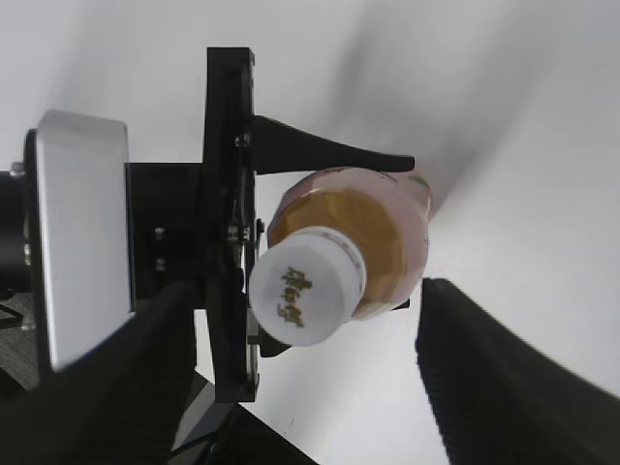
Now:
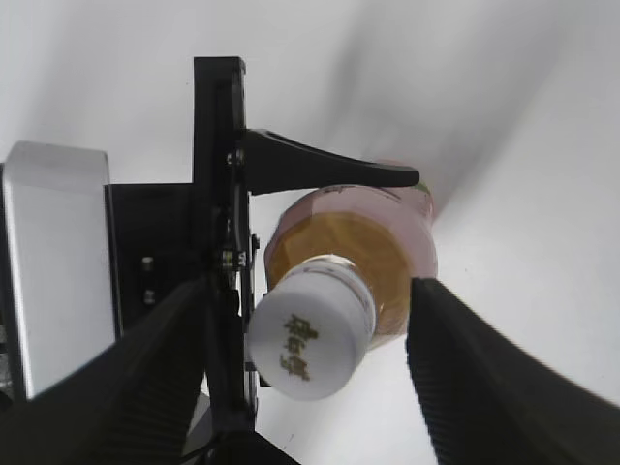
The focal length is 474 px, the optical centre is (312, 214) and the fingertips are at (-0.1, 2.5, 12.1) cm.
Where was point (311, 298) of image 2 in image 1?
[307, 252]
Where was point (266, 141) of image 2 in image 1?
[272, 125]
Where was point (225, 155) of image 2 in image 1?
[233, 138]
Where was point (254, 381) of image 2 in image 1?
[255, 355]
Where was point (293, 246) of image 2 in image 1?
[293, 219]
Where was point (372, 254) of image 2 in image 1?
[367, 228]
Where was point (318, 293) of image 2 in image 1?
[313, 248]
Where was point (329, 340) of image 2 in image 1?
[322, 290]
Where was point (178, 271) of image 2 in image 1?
[187, 243]
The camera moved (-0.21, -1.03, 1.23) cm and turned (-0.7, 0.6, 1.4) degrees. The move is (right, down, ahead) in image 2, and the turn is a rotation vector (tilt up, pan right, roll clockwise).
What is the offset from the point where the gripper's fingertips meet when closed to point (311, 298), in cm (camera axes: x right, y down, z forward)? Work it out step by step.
In image 1: (307, 252)
Lens distortion: small
With the camera's turn undone = (307, 252) rotated by (0.7, -0.6, -1.4) degrees = (303, 246)
Shift in y = 246 - 298 = -52 px
Pixels from centre = 246 - 214 = 32 px
Depth = (focal length · move down - pixels from centre · move ahead) / shift = (474 · (-1.03) - 32 · 1.23) / (-52) = (-488.22 - 39.36) / (-52) = -527.58 / (-52) = 10.1 cm
Right of the camera = (x - centre x) · depth / focal length = (311 - 312) · 10.1 / 474 = 0.0 cm
Down from the camera = (y - centre y) · depth / focal length = (298 - 214) · 10.1 / 474 = 1.8 cm
Offset = (right, down, depth) - fingertips = (0.0, 1.8, 10.1) - (-0.1, 2.5, 12.1) = (0.1, -0.7, -2.0) cm
If I closed now, would that point be between the fingertips? maybe
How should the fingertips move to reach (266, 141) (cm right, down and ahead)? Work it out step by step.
In image 1: (272, 125)
Lens distortion: small
With the camera's turn undone = (272, 125) rotated by (0.7, -0.6, -1.4) degrees = (265, 120)
Shift in y = 120 - 141 = -21 px
Pixels from centre = 120 - 214 = -94 px
Depth = (focal length · move down - pixels from centre · move ahead) / shift = (474 · (-1.03) - (-94) · 1.23) / (-21) = (-488.22 - (-115.62)) / (-21) = -372.6 / (-21) = 17.7 cm
Right of the camera = (x - centre x) · depth / focal length = (266 - 312) · 17.7 / 474 = -1.7 cm
Down from the camera = (y - centre y) · depth / focal length = (141 - 214) · 17.7 / 474 = -2.7 cm
Offset = (right, down, depth) - fingertips = (-1.7, -2.7, 17.7) - (-0.1, 2.5, 12.1) = (-1.6, -5.2, 5.6) cm
If I closed now, would that point be between the fingertips? no
